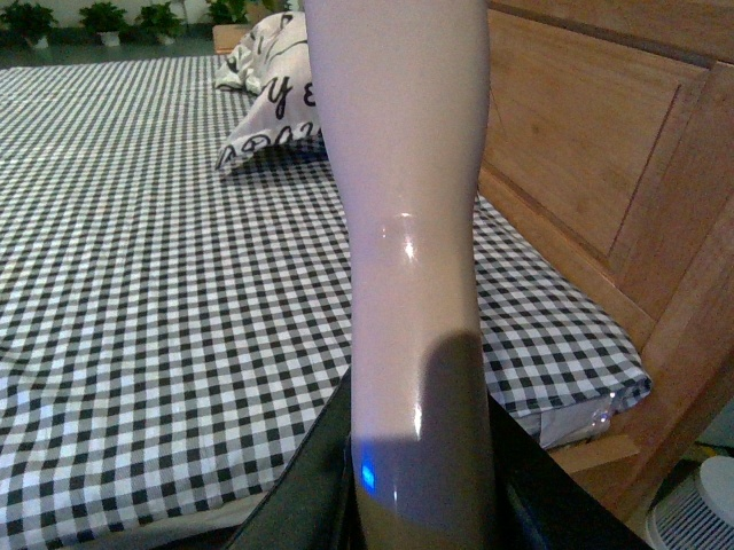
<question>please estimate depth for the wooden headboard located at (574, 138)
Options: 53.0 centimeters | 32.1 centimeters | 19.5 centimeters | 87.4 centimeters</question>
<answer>53.0 centimeters</answer>
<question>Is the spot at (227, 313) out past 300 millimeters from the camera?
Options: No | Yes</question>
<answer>Yes</answer>
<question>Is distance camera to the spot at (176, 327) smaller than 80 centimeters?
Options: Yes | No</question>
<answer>Yes</answer>
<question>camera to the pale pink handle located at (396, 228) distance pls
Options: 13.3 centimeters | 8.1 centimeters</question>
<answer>8.1 centimeters</answer>
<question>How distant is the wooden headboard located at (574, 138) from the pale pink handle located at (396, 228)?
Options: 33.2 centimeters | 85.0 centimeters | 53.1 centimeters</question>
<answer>53.1 centimeters</answer>
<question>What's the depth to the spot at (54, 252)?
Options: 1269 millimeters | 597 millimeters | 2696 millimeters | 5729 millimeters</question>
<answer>597 millimeters</answer>
